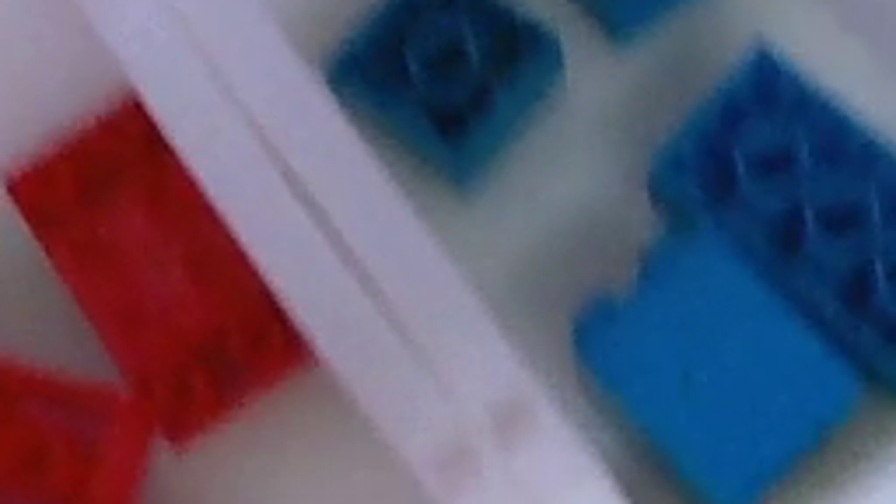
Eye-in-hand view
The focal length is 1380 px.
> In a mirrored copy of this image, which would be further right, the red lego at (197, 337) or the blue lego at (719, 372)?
the red lego
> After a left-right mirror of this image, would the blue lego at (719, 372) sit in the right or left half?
left
